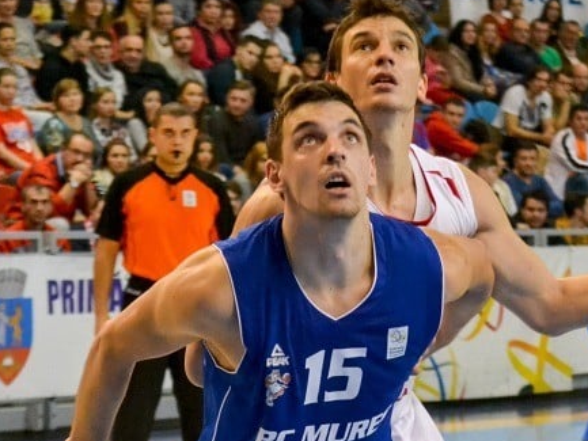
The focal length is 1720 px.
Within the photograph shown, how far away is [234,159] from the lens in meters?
15.4

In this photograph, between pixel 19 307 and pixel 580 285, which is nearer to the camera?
pixel 580 285

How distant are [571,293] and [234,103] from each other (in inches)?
418

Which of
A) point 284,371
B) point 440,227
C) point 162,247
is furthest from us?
point 162,247

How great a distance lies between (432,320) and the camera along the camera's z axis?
451 cm

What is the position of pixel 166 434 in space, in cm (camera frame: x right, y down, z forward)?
(-106, 179, 1425)

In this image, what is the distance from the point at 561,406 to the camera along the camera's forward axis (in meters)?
16.6

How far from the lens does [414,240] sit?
4558mm

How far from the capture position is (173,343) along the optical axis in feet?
14.4

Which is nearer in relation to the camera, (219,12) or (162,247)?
(162,247)

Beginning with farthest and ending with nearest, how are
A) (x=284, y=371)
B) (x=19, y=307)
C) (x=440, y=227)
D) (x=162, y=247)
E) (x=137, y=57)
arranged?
1. (x=137, y=57)
2. (x=19, y=307)
3. (x=162, y=247)
4. (x=440, y=227)
5. (x=284, y=371)

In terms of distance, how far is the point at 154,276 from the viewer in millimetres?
9325

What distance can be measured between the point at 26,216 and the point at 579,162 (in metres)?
7.34

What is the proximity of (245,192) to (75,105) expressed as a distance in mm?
1640

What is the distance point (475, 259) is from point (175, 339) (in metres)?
0.91

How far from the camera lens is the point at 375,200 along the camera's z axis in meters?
5.26

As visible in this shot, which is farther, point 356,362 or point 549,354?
point 549,354

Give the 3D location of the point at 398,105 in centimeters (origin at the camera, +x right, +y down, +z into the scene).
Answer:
(32, -35, 520)

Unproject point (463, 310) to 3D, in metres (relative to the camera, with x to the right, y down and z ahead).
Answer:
(0.48, 0.25, 4.85)

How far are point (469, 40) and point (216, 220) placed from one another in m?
10.6

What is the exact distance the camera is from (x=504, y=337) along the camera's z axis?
1621 centimetres

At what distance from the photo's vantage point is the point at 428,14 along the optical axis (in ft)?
69.0

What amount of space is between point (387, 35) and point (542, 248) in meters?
11.0
